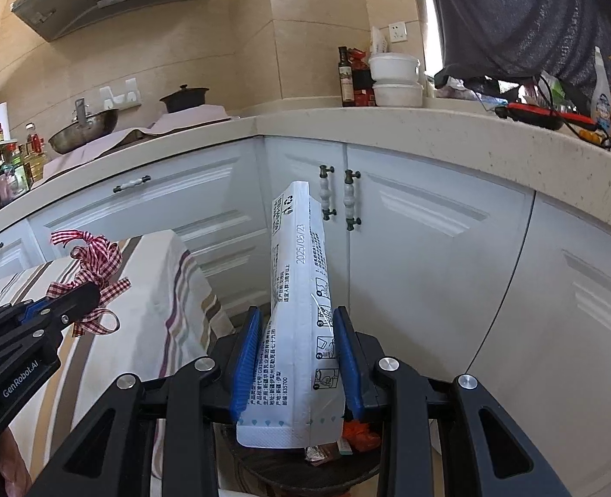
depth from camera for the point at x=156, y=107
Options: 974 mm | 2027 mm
974 mm
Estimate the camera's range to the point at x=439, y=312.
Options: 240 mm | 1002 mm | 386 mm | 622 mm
386 mm
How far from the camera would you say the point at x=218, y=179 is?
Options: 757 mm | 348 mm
757 mm
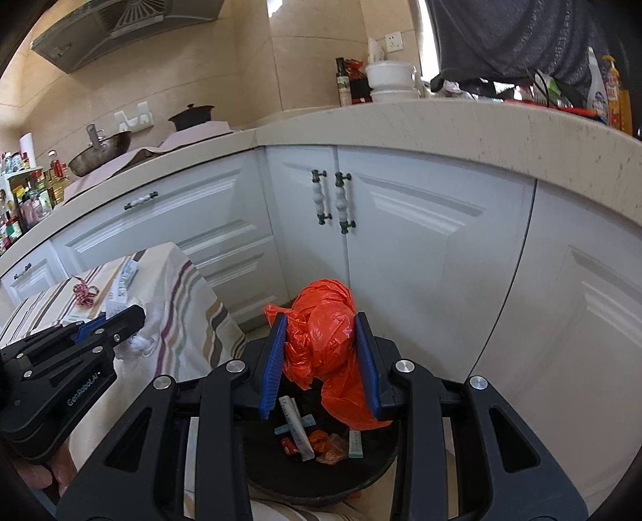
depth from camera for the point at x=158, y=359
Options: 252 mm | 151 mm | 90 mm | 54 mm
252 mm
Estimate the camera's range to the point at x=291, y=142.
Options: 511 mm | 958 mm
511 mm
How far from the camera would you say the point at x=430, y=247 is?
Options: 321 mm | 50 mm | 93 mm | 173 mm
321 mm
